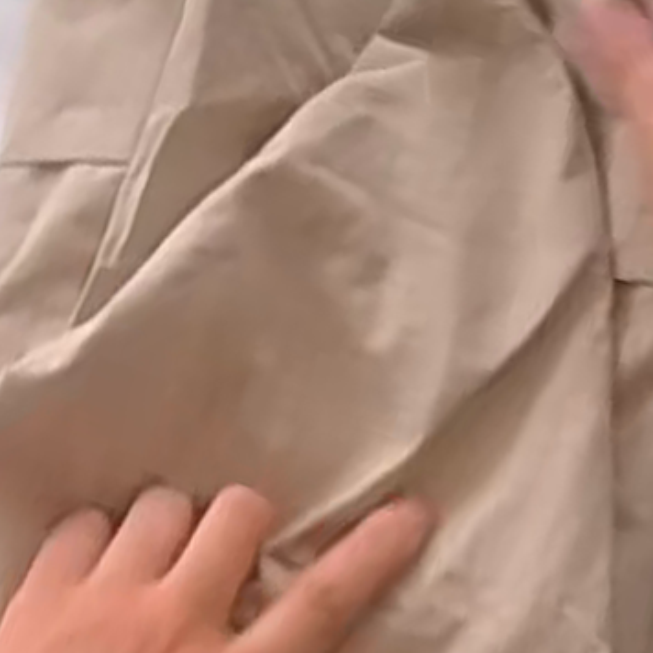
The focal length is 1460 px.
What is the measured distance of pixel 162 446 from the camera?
0.503m

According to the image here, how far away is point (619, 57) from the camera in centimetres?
49.7

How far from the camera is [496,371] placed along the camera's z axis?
50.9cm

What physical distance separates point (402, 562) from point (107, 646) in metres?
0.102

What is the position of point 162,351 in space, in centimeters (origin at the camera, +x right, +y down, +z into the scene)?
(-5.6, 0.8, 49.6)

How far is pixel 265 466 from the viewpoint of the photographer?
0.516m

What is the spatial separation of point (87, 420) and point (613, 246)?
0.191 metres

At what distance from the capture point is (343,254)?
1.692 ft

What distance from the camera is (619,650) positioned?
0.509 meters

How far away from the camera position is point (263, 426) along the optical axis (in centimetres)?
51.4

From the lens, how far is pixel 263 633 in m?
0.477

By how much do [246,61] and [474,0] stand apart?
8.6cm

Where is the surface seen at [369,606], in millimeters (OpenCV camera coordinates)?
(14, 91, 496)

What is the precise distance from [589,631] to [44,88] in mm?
272

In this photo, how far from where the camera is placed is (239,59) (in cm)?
51.8

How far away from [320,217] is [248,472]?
0.092 meters

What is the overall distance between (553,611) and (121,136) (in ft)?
0.729

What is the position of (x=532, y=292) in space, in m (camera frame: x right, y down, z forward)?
(0.071, -0.012, 0.515)
